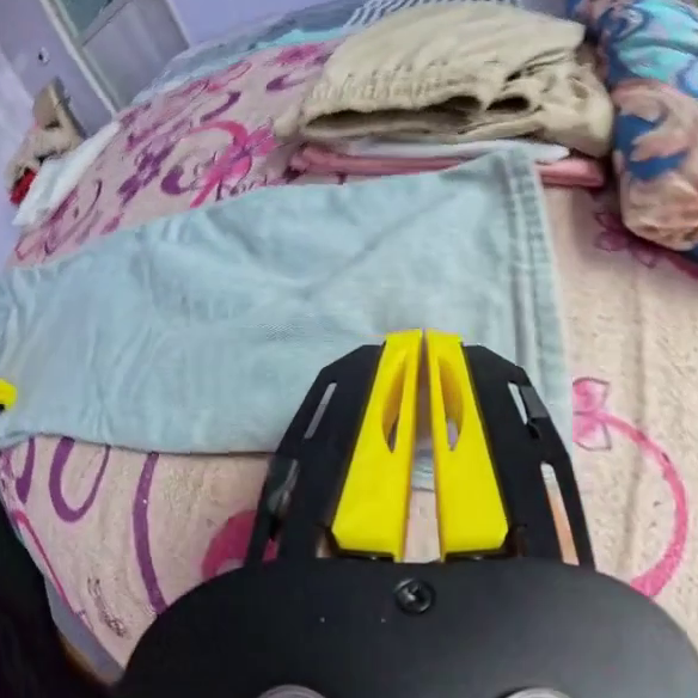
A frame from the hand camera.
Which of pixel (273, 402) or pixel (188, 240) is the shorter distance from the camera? pixel (273, 402)
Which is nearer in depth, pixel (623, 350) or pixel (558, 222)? pixel (623, 350)
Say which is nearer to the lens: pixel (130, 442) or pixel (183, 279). pixel (130, 442)
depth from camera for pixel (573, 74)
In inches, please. 9.0
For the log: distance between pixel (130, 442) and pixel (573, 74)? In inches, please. 22.7
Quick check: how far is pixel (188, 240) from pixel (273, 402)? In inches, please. 8.7
